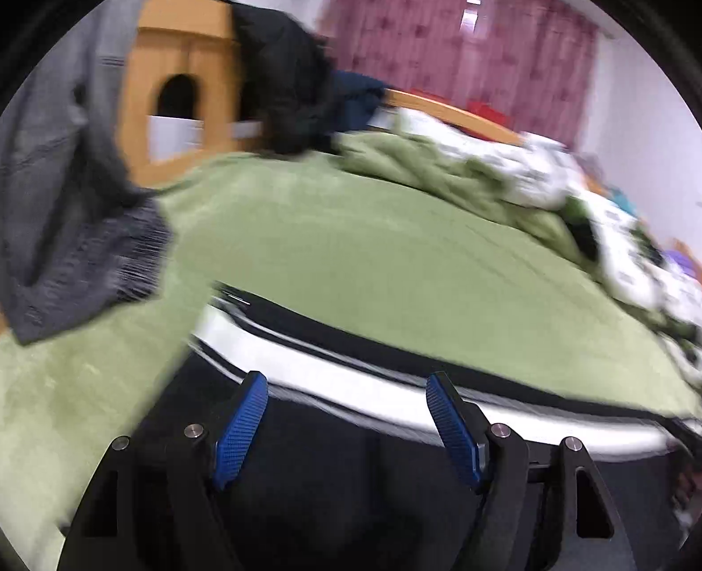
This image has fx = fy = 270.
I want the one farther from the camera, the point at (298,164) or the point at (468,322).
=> The point at (298,164).
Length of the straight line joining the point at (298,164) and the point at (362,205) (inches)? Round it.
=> ~10 inches.
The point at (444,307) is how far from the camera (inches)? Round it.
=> ~11 inches.
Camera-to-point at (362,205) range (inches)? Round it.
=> ~18 inches.
